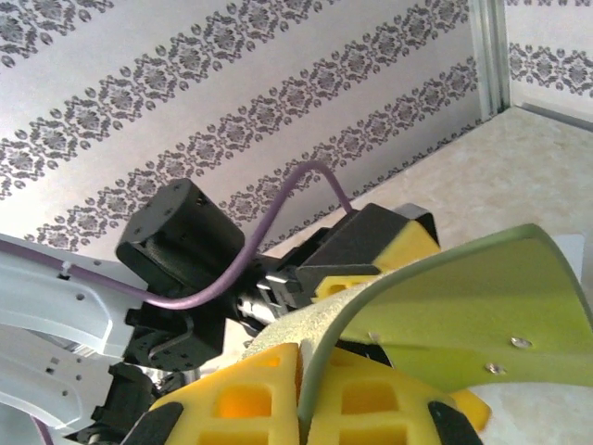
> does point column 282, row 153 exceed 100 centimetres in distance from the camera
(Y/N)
N
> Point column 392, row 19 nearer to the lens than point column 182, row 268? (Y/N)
N
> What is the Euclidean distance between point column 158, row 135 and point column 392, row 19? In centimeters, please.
about 43.0 centimetres
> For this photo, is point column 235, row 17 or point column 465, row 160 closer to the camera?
point column 235, row 17
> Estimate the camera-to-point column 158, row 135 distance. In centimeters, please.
about 58.4 centimetres
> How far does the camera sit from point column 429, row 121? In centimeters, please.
about 72.5 centimetres
